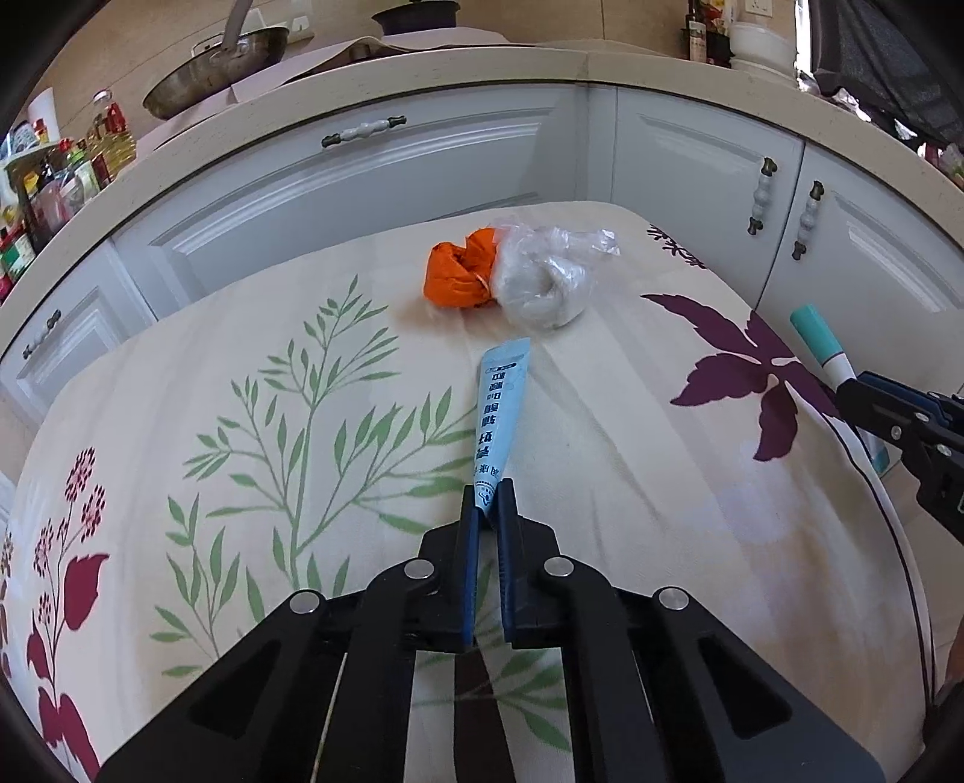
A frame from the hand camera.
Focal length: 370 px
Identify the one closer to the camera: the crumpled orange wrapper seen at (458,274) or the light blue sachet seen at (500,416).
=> The light blue sachet is nearer the lens.
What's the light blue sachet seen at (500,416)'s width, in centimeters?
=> About 1.4 cm across.
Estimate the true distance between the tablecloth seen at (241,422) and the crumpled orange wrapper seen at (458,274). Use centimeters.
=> Roughly 13.6 cm.
